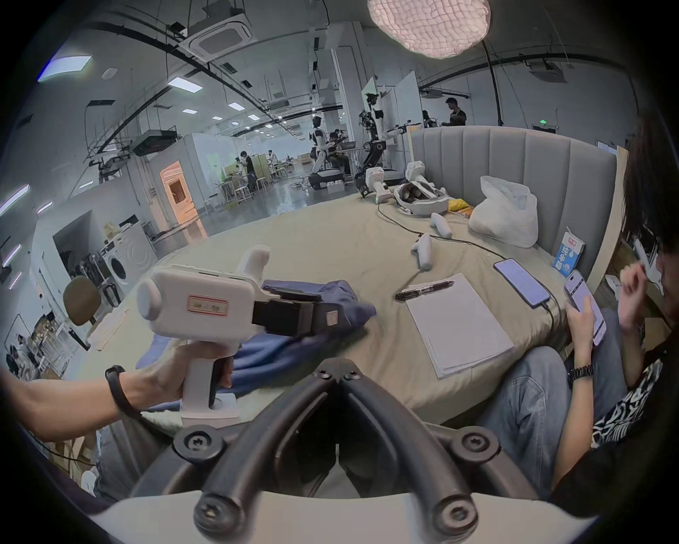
From the camera, how far is pixel (x=443, y=214)? A rough figure will do.
0.71 m

How far is pixel (x=304, y=264) from where the picture was taken? A rough figure will do.
0.60 m

How far away does pixel (x=491, y=168) sit from the point where this was shot? A rough figure will do.
0.53 m

Determine the distance from pixel (x=456, y=383) to pixel (x=304, y=264). A rough figure will do.
0.50 m

